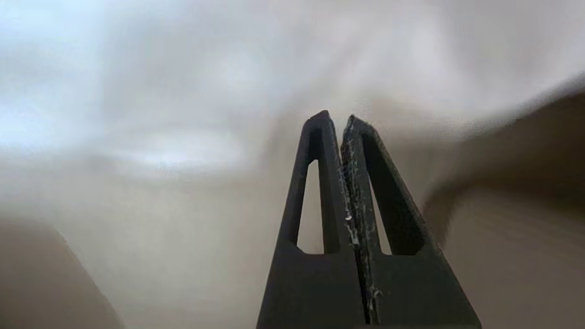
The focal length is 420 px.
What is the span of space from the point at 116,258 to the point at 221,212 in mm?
162

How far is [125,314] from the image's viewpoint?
63.9 centimetres

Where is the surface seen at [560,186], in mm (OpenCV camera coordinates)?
(463, 38, 701)

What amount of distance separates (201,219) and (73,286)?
0.207 meters

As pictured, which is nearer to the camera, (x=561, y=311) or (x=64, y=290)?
(x=561, y=311)

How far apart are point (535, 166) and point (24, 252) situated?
0.797m

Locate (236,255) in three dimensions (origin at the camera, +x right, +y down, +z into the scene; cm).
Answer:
(-8.3, 13.6, 64.0)

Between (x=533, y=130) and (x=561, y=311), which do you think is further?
(x=533, y=130)

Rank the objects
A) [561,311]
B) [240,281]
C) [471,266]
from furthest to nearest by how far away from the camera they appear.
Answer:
[240,281] → [471,266] → [561,311]

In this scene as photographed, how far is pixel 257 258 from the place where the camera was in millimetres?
634

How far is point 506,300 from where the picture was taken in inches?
17.52

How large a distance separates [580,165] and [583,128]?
6.7cm

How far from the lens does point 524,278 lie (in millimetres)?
430

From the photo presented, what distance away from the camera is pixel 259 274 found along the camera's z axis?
0.640 metres

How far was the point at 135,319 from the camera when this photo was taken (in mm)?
641

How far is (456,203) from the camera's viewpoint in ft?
1.987

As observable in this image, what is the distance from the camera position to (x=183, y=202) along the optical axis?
606mm

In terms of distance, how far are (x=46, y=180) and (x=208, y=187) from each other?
0.214m

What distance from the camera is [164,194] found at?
598mm

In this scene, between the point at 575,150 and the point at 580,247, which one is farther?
the point at 575,150

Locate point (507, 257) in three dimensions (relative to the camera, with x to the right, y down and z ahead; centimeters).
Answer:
(23.9, 10.3, 45.8)

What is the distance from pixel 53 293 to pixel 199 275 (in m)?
0.204

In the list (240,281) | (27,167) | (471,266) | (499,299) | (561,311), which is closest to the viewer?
(561,311)
